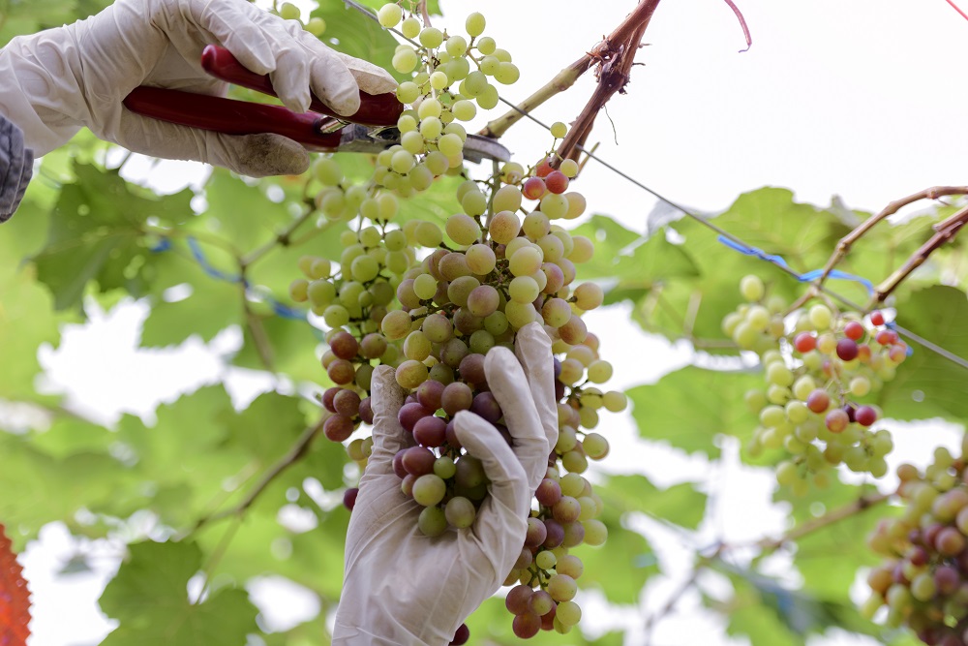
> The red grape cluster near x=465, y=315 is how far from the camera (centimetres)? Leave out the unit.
51.9
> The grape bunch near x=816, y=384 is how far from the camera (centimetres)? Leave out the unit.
68.4
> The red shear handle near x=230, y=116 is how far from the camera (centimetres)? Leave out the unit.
56.3
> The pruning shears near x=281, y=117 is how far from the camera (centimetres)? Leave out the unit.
56.7
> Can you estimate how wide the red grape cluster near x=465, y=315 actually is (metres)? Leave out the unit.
0.131
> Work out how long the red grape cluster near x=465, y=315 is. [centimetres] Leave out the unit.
30.5
